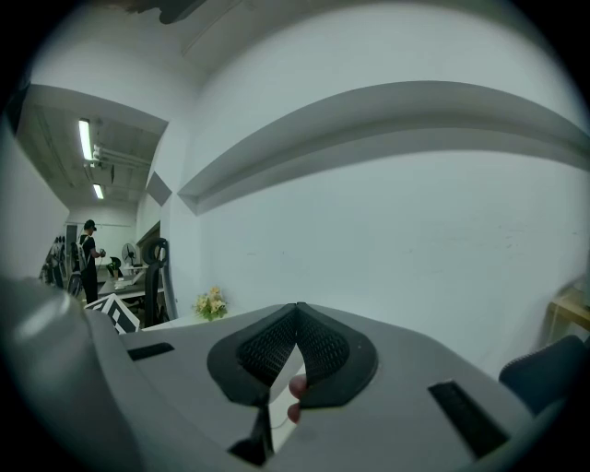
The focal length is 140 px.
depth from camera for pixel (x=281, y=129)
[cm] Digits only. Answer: 41.8
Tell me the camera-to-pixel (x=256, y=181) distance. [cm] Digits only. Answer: 61.2
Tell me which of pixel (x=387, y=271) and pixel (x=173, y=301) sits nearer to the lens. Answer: pixel (x=387, y=271)
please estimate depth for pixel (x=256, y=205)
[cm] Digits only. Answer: 60.5
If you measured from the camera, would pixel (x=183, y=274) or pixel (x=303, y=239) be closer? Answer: pixel (x=303, y=239)
